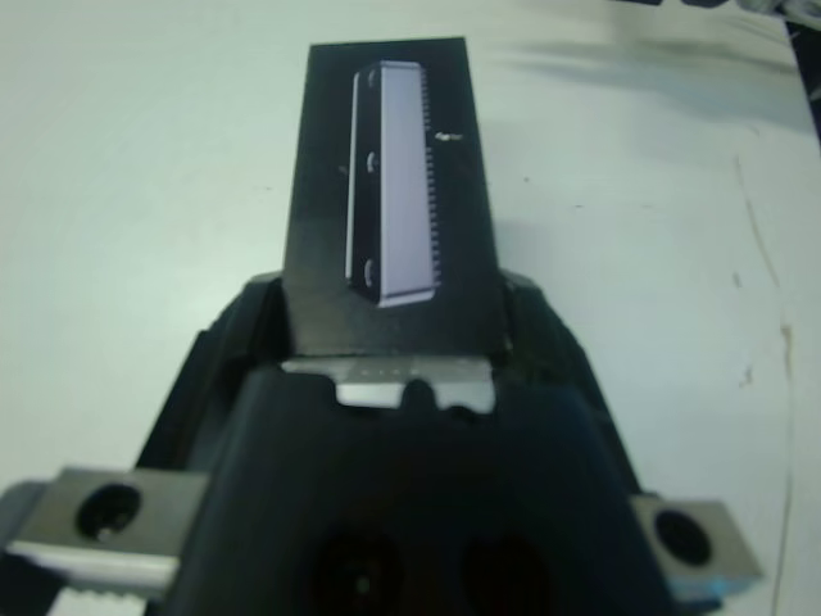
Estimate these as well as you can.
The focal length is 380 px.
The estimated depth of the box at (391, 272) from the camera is 10 cm.
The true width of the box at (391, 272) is 5 cm.
